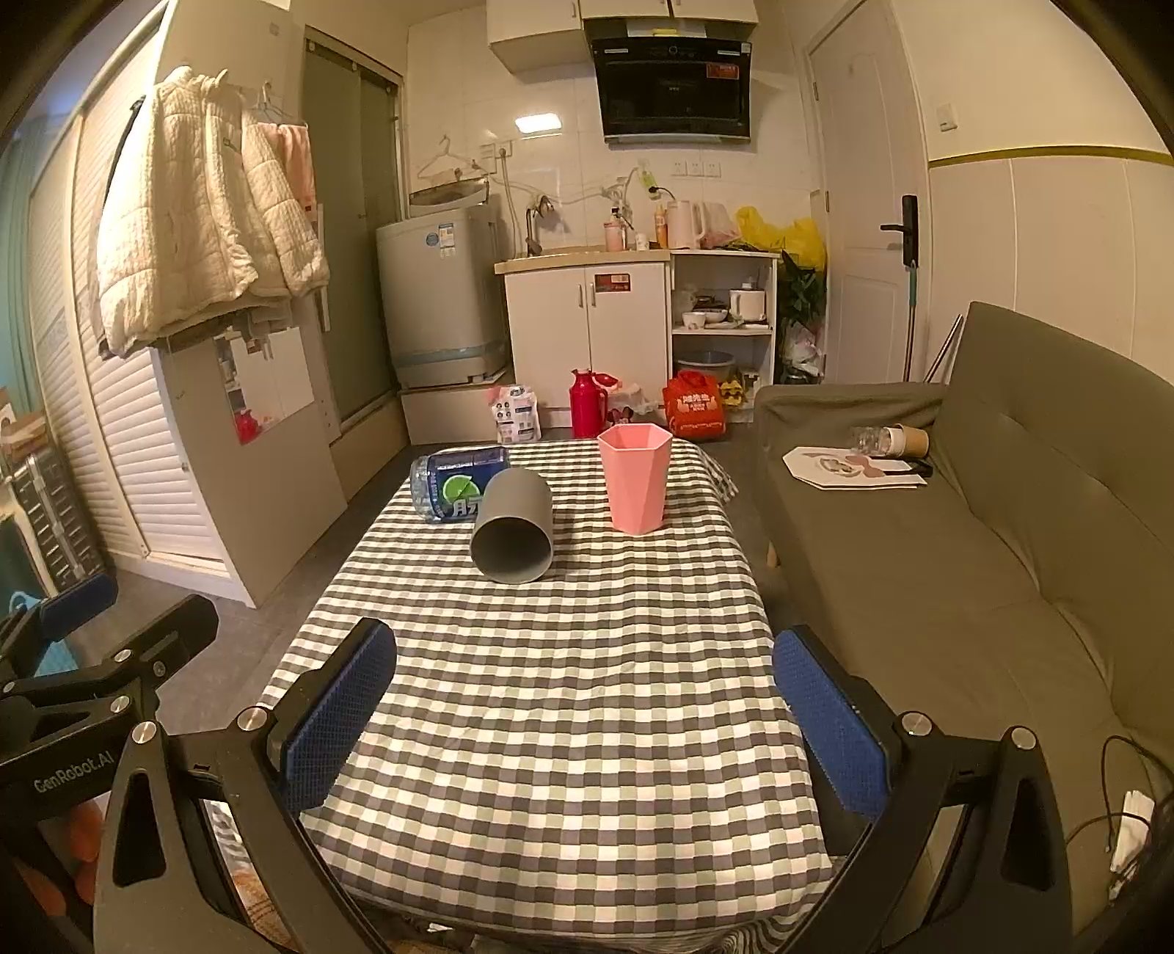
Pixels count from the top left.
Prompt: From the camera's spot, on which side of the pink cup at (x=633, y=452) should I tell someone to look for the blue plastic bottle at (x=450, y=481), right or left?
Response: Left.

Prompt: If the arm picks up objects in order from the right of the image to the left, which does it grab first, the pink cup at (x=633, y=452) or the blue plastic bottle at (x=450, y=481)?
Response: The pink cup.

